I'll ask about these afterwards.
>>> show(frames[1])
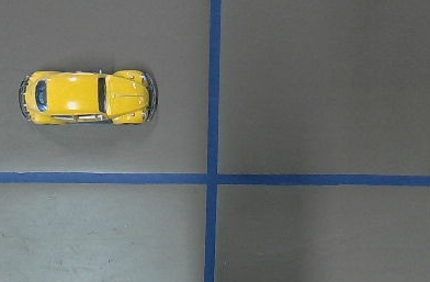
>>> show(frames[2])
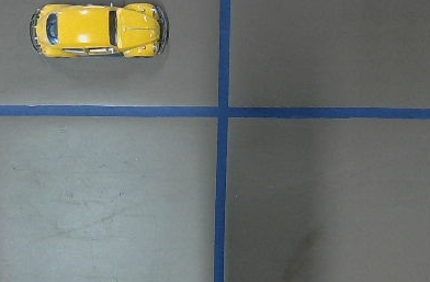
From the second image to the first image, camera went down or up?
up

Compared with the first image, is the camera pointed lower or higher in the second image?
lower

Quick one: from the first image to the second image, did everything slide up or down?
up

